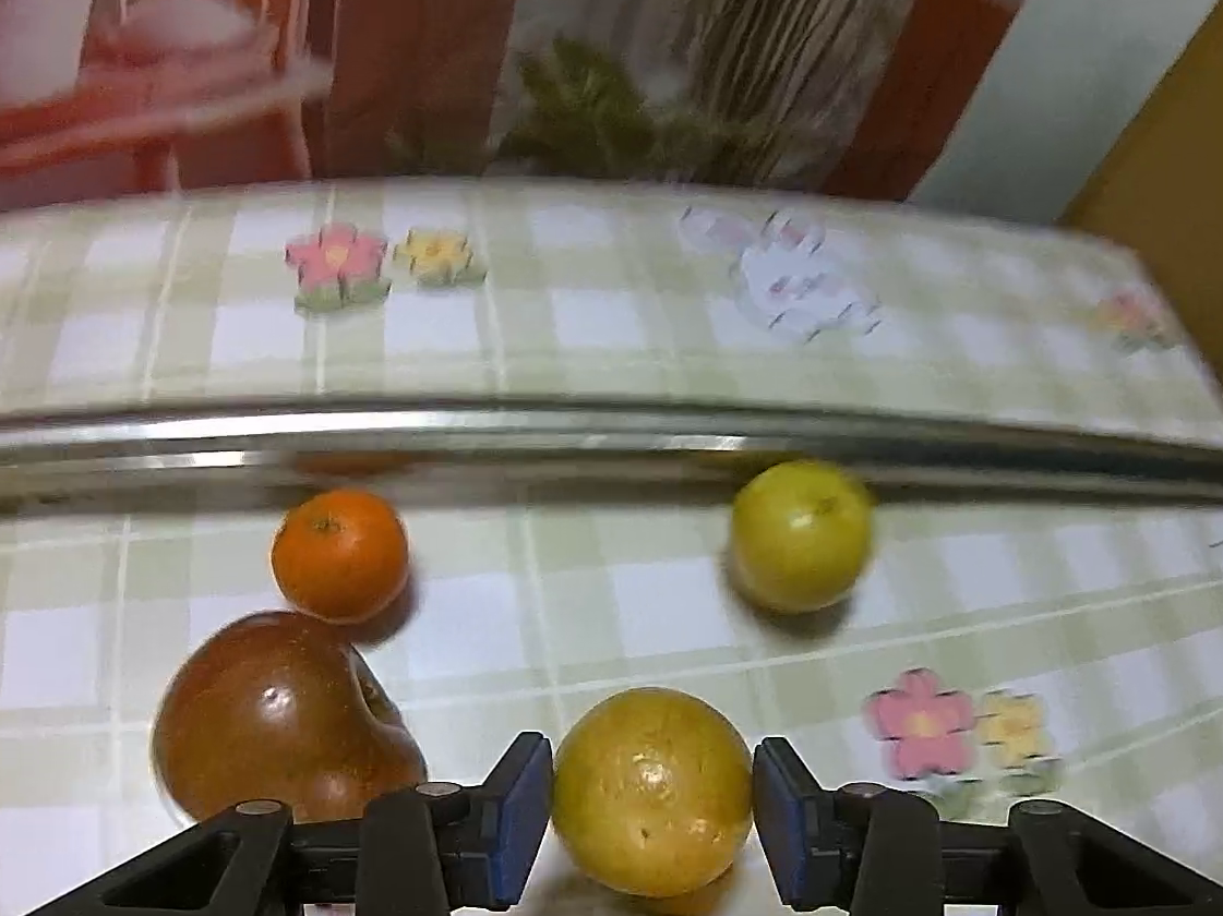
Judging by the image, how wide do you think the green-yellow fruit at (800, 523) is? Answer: 4.4 cm
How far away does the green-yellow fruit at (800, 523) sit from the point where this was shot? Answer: 24.3 cm
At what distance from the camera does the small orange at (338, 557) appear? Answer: 21.0 cm
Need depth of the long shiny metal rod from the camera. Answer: 22.9 cm
